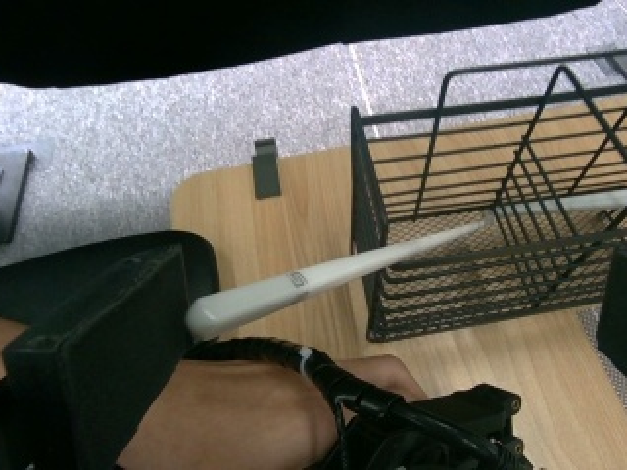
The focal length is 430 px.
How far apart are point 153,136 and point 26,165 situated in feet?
1.130

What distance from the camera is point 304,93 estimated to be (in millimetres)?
1322

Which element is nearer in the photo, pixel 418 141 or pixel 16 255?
pixel 418 141

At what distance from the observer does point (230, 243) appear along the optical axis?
32.8 cm

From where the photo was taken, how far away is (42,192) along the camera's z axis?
121.2cm

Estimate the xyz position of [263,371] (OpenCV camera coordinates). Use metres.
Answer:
(-0.022, 0.061, 0.193)

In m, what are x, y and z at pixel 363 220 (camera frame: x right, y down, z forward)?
(0.025, -0.007, 0.206)

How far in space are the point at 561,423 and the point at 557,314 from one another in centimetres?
7.0

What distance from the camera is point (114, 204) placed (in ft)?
3.835

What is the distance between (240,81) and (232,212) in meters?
1.150

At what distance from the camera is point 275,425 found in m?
0.169

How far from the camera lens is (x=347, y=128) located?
123.2 cm

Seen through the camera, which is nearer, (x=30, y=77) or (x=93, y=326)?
(x=93, y=326)

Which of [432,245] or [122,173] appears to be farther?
[122,173]

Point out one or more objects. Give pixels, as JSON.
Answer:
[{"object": "basket", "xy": [528, 196]}]

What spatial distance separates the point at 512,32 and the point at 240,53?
3.069 ft

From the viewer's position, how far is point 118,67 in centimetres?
109.4

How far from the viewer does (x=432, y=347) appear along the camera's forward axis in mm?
271
